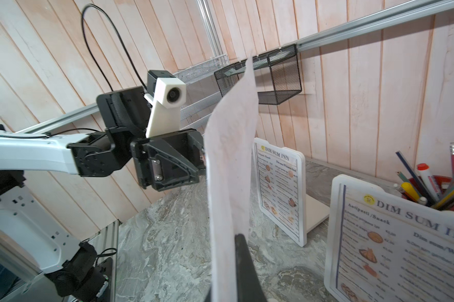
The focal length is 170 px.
The end effector points straight at the colourful Special Menu near (x=409, y=253) after shifting 20.2 centimeters to the right and 10.6 centimeters down.
The z-distance from the camera to the colourful Special Menu near (x=409, y=253) is 20.1 centimeters.
